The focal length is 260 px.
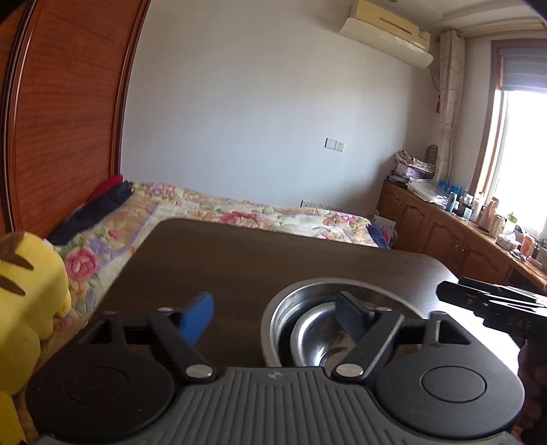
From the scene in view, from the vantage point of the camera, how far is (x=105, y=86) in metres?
0.680

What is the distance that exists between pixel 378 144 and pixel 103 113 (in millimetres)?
1957

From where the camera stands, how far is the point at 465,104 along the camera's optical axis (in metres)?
1.393

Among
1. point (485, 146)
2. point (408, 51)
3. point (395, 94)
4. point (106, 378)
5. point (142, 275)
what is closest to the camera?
point (106, 378)

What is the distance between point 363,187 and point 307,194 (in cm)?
50.4

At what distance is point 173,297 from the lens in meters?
0.271

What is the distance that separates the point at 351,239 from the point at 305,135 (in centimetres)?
103.6

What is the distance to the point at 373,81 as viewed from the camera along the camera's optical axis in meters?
1.677

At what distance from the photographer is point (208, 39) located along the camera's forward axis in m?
1.388

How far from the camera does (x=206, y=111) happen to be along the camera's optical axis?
164.6 centimetres

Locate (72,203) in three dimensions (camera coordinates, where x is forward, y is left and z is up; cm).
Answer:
(67.7, 72.6, 12.4)

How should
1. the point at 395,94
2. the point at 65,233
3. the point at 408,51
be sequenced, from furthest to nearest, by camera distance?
the point at 395,94 > the point at 408,51 > the point at 65,233

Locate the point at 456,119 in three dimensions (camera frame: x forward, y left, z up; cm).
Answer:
(150.5, -142.4, 95.4)

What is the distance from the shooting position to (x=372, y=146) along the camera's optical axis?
6.320ft

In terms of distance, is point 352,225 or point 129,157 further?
point 129,157

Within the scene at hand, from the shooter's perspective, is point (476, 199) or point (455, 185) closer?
point (476, 199)

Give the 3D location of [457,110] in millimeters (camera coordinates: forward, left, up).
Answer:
(1469, -1431, 1027)

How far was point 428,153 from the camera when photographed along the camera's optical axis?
1.932 metres

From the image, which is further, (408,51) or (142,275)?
(408,51)

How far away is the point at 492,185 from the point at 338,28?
1.662 m

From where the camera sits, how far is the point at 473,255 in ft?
3.463

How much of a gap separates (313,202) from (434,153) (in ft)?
3.918

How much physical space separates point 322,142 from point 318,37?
87.7cm
